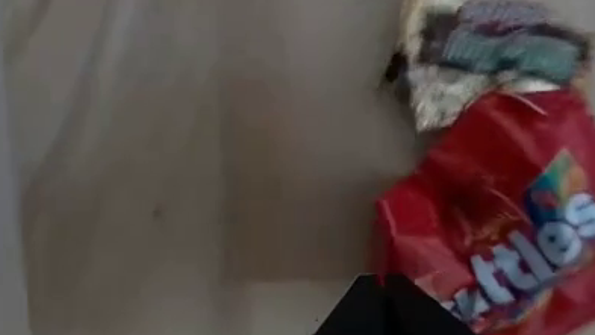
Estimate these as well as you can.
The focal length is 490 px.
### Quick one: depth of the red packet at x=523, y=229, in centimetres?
Its depth is about 10.8 cm.

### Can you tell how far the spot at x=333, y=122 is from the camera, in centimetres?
Looks like 12.0 cm.

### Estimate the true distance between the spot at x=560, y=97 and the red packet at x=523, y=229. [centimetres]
roughly 3.1 cm

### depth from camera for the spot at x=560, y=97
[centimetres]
Estimated at 11.0 cm.

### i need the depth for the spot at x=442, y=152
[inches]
Maybe 4.5 in.

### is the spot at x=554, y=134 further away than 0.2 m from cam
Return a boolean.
false

